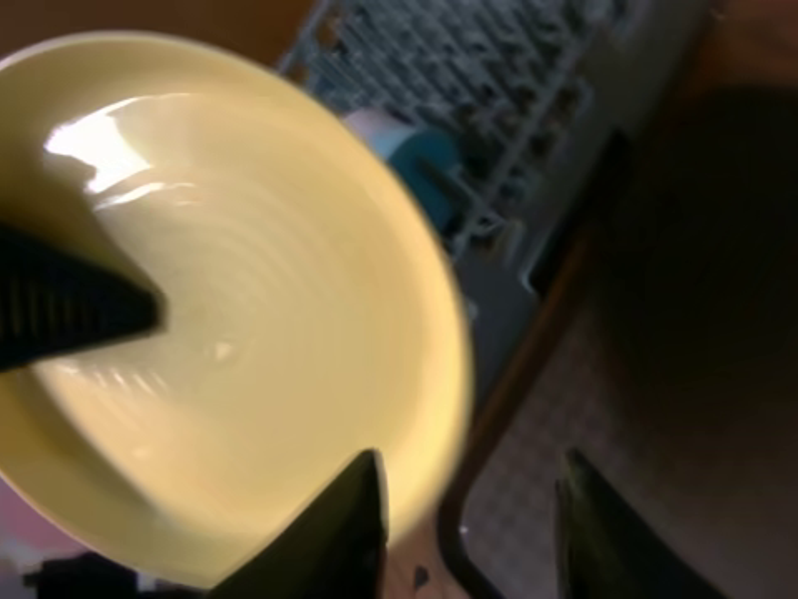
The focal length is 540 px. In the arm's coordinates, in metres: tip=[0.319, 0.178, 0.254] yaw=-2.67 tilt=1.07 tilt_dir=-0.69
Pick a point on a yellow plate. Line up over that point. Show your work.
Yellow plate: at (90, 435)
Going straight down, the gripper lands at: (761, 564)
Gap right in the image: about -0.179 m
Gap up in the image: about 0.037 m
Image right, in the arm's axes = (cos(yaw), sin(yaw)) = (cos(-2.67), sin(-2.67)) = (-0.891, -0.454)
Image up, in the arm's axes = (-sin(yaw), cos(yaw)) = (0.454, -0.891)
Move = gap right * image right + gap up * image up = -0.179 * (-0.891, -0.454) + 0.037 * (0.454, -0.891) = (0.176, 0.048) m
New position = tip + move = (0.319, 0.178) + (0.176, 0.048) = (0.495, 0.226) m
Distance to move = sqrt(0.176^2 + 0.048^2) = 0.182 m
Lined up before moving (within 0.02 m)? 0.182 >= 0.02, so no
